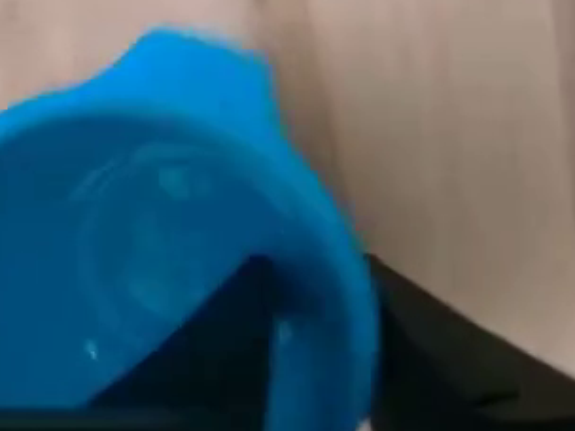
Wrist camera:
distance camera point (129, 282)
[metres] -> around 0.106 m
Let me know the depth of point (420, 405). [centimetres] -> around 7.2 cm
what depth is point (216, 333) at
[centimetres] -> around 7.5 cm
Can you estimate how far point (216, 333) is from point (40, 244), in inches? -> around 1.6 in
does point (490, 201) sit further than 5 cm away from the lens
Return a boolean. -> true
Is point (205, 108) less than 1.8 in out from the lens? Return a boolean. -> false
